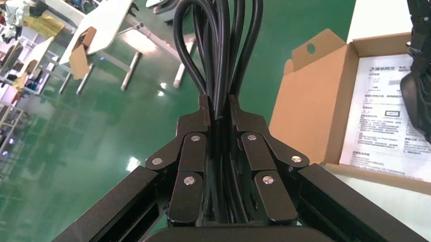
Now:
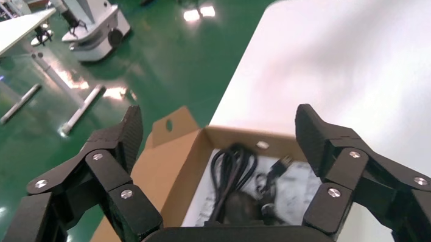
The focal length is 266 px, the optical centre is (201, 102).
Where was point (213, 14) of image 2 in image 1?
out of view
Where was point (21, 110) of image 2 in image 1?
[133, 77]
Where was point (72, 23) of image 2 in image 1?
out of view
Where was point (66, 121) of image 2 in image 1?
[174, 76]
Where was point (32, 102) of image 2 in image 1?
[139, 68]
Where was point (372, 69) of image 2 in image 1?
out of view
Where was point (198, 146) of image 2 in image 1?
[349, 57]
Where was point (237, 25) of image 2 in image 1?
out of view
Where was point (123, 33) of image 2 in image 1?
out of view
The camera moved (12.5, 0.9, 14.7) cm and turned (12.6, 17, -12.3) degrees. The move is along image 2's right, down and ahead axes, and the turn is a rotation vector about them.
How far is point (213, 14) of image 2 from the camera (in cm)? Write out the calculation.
In image 1: out of view, so can't triangulate
Depth: about 265.3 cm
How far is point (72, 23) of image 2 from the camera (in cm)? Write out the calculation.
In image 1: out of view, so can't triangulate
Depth: about 231.3 cm
